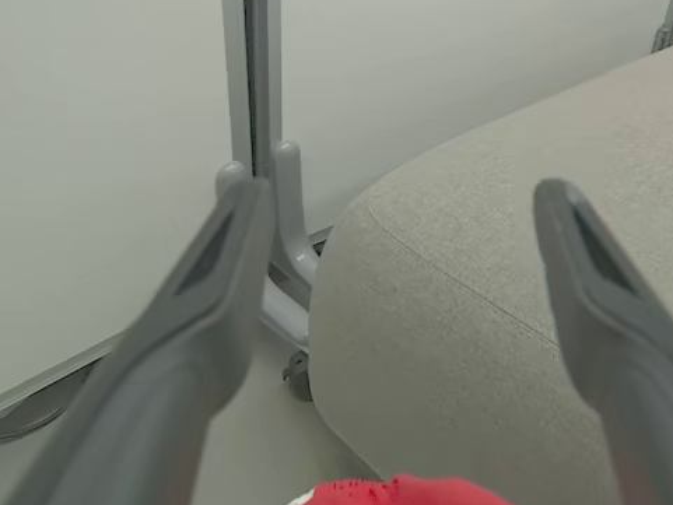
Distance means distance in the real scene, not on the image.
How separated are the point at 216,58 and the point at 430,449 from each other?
1.507ft

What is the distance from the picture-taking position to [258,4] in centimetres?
74.2

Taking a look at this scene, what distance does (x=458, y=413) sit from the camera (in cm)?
50.4

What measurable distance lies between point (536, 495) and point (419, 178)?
0.887 ft

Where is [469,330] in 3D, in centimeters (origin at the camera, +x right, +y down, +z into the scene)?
(9.5, 5.5, 48.6)

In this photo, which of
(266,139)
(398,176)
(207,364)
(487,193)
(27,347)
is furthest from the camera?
(266,139)

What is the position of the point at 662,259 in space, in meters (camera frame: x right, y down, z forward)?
(0.234, 0.007, 0.469)

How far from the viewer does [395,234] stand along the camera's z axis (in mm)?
555

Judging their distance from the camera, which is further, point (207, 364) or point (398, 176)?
point (398, 176)

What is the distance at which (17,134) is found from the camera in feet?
2.128

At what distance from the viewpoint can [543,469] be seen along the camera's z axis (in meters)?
0.450

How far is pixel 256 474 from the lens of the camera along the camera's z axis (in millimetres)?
786

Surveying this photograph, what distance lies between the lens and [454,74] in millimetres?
1028

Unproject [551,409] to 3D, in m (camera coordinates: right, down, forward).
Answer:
(0.139, 0.100, 0.440)

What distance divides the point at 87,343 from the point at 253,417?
204 millimetres

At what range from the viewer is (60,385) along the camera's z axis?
87.8 centimetres

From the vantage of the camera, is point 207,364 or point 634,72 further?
point 634,72

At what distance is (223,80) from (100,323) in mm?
304

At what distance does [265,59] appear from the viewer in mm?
785

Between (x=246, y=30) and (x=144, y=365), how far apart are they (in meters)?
0.727

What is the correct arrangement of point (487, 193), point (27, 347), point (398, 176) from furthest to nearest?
point (27, 347) → point (398, 176) → point (487, 193)

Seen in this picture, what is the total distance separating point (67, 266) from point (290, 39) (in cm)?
34.5

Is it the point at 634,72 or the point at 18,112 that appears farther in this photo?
the point at 634,72
